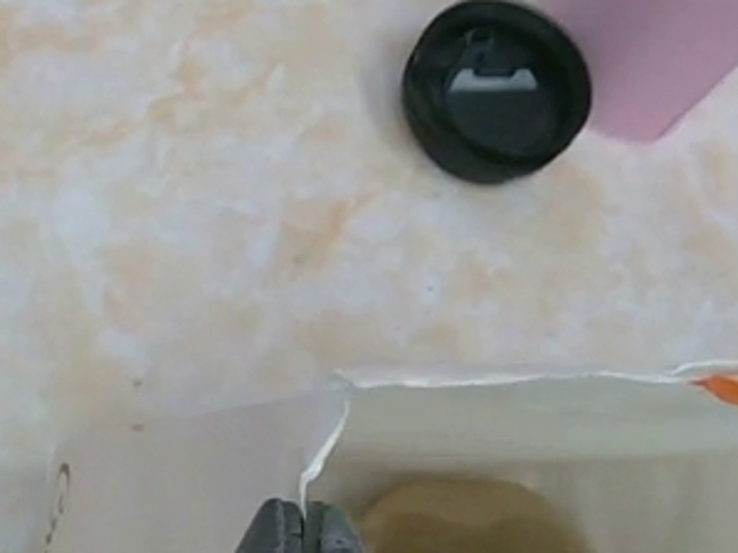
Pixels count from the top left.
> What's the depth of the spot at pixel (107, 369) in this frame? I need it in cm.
I'd say 44.2 cm.
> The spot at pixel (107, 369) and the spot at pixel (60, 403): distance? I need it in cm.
My estimate is 2.5 cm.
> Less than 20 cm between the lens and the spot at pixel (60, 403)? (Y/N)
N
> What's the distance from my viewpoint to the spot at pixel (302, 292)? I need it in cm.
Roughly 49.5 cm from the viewpoint.
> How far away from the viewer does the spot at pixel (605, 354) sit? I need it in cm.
Its depth is about 54.4 cm.
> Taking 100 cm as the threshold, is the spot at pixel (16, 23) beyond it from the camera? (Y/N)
N
